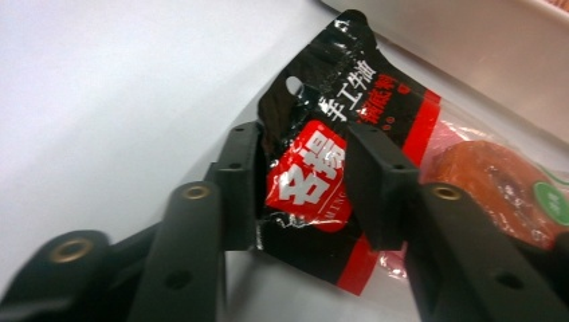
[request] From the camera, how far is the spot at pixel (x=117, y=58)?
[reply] 124 mm.
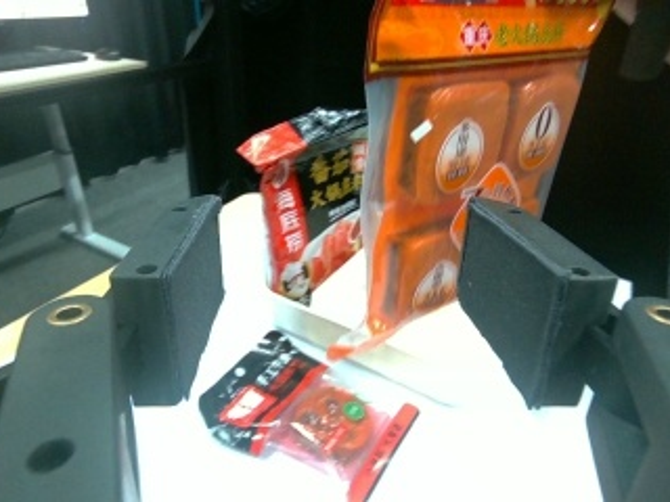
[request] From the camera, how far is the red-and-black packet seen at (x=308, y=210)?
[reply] 427 mm.
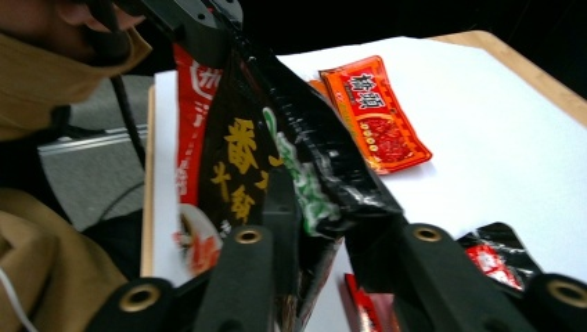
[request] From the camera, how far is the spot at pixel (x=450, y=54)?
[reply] 465 mm.
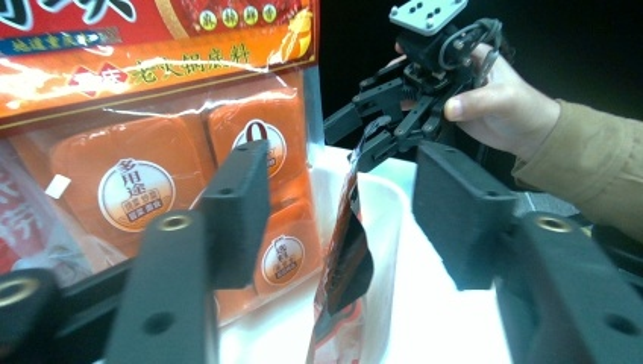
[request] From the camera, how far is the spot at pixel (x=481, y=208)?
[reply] 79 mm.
